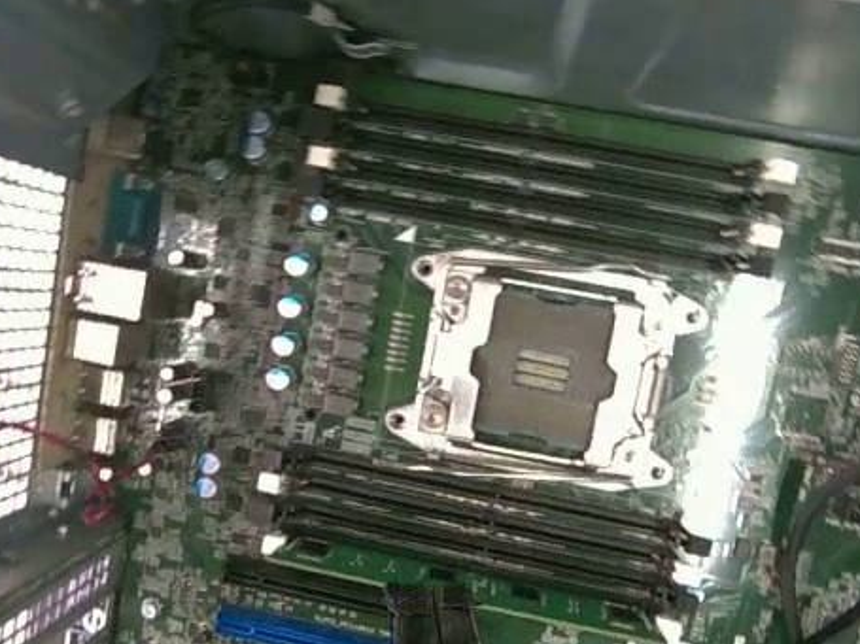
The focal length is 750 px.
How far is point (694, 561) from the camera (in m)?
0.255
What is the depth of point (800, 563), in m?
0.262
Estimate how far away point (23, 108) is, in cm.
19.7
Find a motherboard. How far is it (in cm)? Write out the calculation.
Location: (535, 355)
Endpoints: (86, 374), (840, 463)
Span in the image = sqrt((840 - 86)^2 + (463 - 374)^2) = 759 px
Actual span ≈ 26.9 cm
Depth = focal length * actual span / span in the image = 750 * 26.9 / 759 = 26.6 cm
